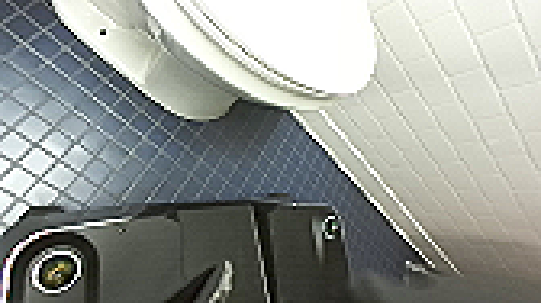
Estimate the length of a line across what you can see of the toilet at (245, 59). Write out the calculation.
Real size ≈ 63.1 cm
Edges: (104, 59), (375, 59)
Size in pixels = 375 − 104 = 271 px
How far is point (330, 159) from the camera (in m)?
1.198
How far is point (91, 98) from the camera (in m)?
0.703
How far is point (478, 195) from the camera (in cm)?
100.2
